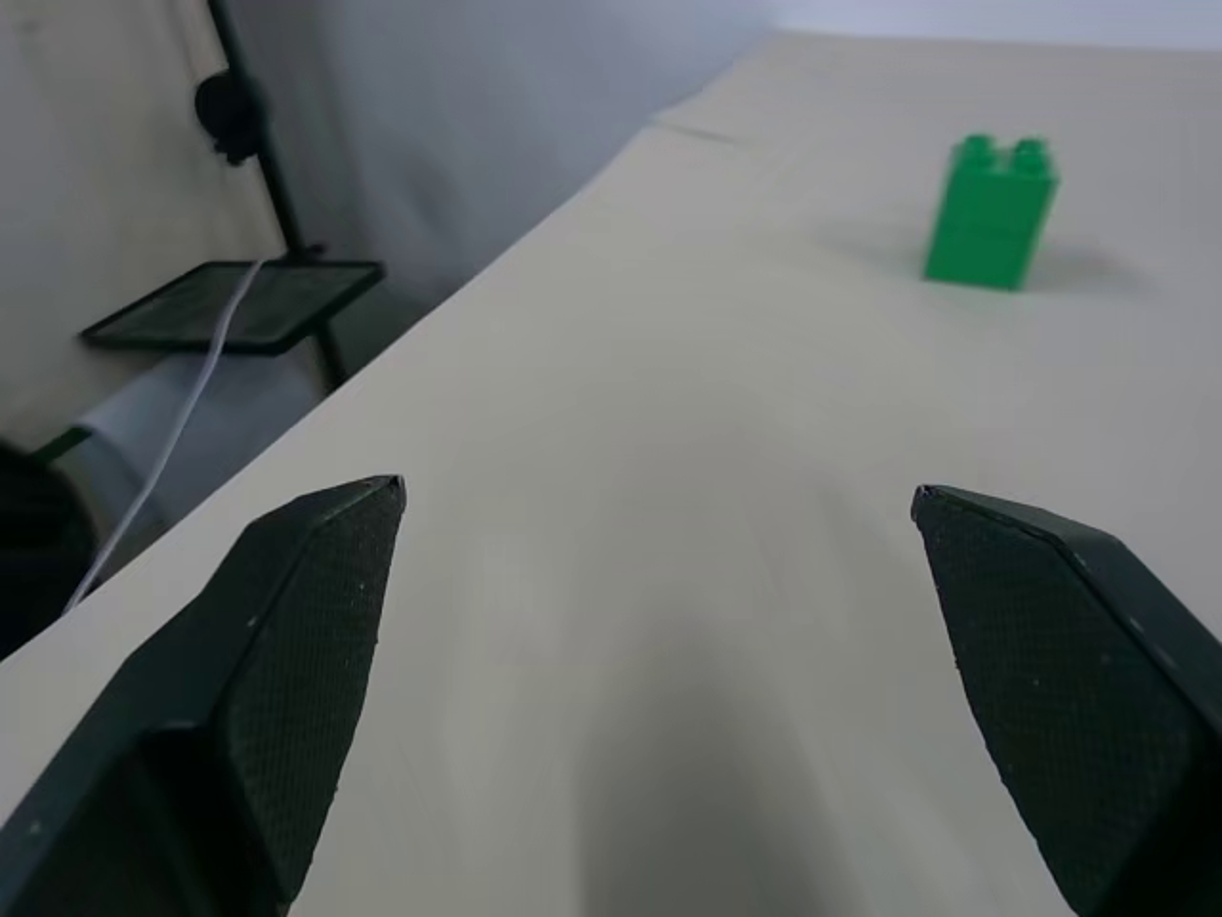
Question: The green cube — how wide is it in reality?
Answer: 3.2 centimetres.

